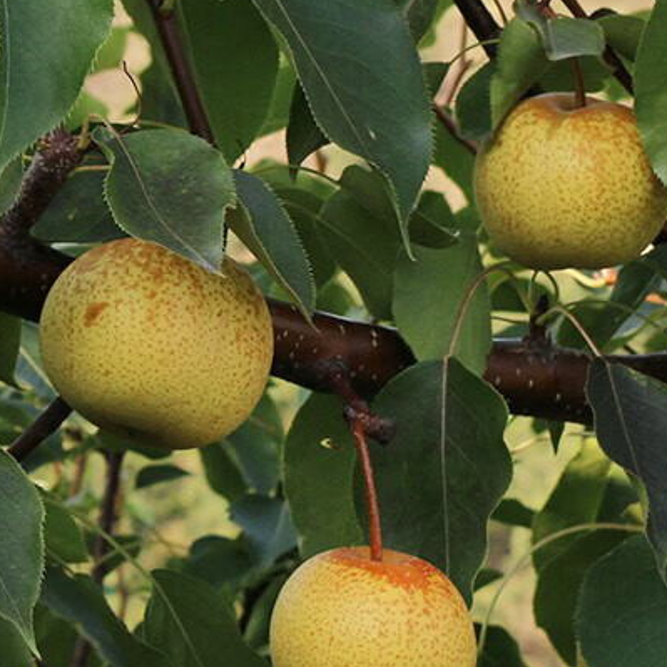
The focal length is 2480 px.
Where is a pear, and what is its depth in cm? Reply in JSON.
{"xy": [156, 343], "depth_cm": 72.2}
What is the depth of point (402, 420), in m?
0.811
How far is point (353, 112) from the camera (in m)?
0.756
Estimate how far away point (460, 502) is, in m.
0.811
